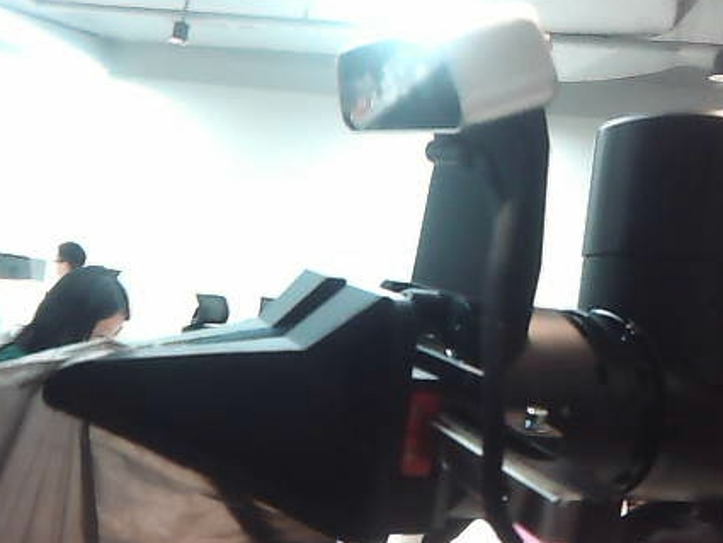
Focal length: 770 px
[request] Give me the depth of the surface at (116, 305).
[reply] approximately 2109 millimeters
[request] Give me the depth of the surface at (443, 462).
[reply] approximately 181 millimeters
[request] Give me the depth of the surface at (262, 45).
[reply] approximately 5751 millimeters
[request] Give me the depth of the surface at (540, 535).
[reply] approximately 143 millimeters
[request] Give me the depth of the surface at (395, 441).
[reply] approximately 180 millimeters
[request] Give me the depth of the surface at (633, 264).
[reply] approximately 235 millimeters
